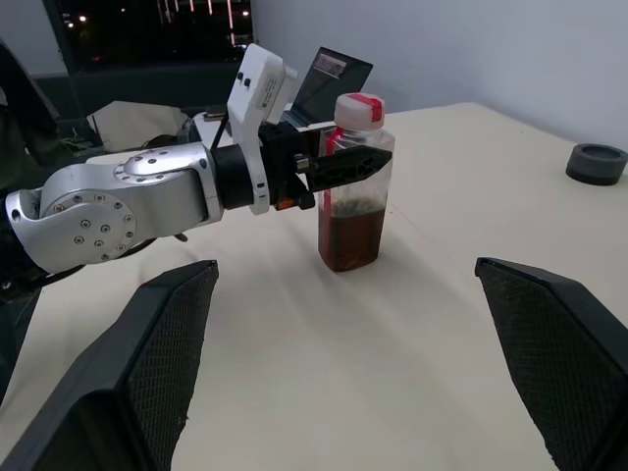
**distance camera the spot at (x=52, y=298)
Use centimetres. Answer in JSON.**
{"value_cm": 34.1}

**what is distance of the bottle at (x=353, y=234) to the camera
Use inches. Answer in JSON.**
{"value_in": 14.1}

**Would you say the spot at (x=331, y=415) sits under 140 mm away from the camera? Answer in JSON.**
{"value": false}

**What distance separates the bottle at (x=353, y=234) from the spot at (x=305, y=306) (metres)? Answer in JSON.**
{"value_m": 0.080}

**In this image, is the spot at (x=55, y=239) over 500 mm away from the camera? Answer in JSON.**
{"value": false}

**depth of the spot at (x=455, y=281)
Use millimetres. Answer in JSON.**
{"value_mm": 360}

